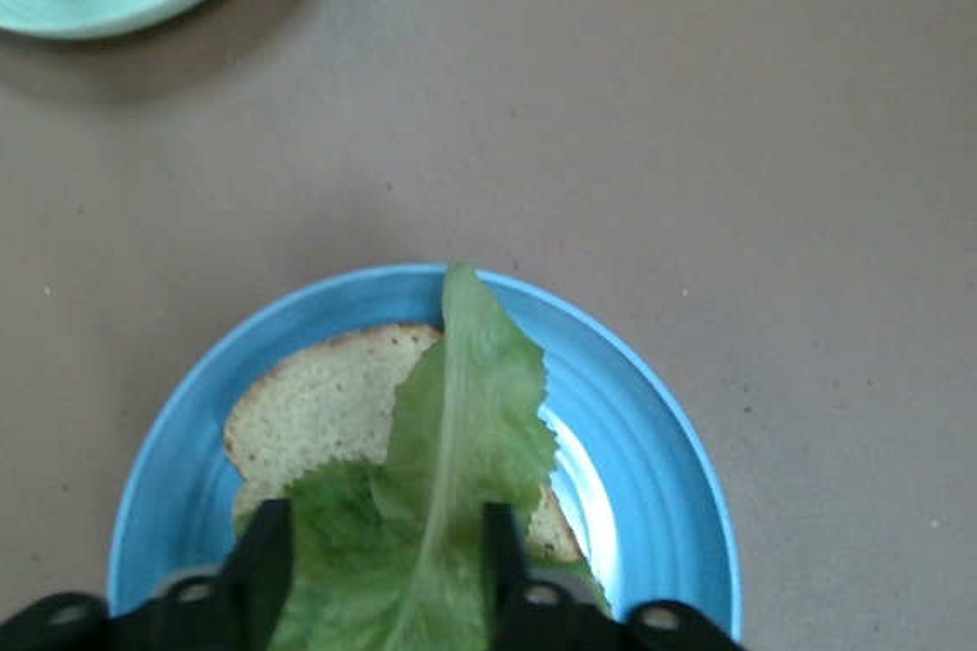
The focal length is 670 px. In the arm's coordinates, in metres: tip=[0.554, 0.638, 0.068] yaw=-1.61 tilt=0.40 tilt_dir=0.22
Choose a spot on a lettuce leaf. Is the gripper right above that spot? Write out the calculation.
Lettuce leaf: pixel (381, 626)
Going straight down, the gripper lands at: (410, 530)
Gap right in the picture ~ -0.008 m
Gap up in the picture ~ -0.027 m
Picture right, in the arm's axes = (cos(yaw), sin(yaw)) = (cos(-1.61), sin(-1.61)) = (-0.039, -0.999)
Picture up, in the arm's axes = (-sin(yaw), cos(yaw)) = (0.999, -0.039)
Move = gap right * picture right + gap up * picture up = -0.008 * (-0.039, -0.999) + (-0.027) * (0.999, -0.039) = (-0.027, 0.009) m
Goal = tip + move = (0.554, 0.638) + (-0.027, 0.009) = (0.527, 0.647) m
Length of the move = sqrt((-0.027)**2 + 0.009**2) = 0.028 m
Lined up (within 0.02 m)? 0.028 >= 0.02, so no
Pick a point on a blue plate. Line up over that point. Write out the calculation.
Blue plate: pixel (636, 483)
Going straight down, the gripper lands at: (410, 530)
Gap right in the picture ~ 0.073 m
Gap up in the picture ~ 0.012 m
Picture right, in the arm's axes = (cos(yaw), sin(yaw)) = (cos(-1.61), sin(-1.61)) = (-0.039, -0.999)
Picture up, in the arm's axes = (-sin(yaw), cos(yaw)) = (0.999, -0.039)
Move = gap right * picture right + gap up * picture up = 0.073 * (-0.039, -0.999) + 0.012 * (0.999, -0.039) = (0.009, -0.073) m
Goal = tip + move = (0.554, 0.638) + (0.009, -0.073) = (0.563, 0.565) m
Length of the move = sqrt(0.009**2 + (-0.073)**2) = 0.074 m
Lined up before the move (within 0.02 m)? 0.074 >= 0.02, so no
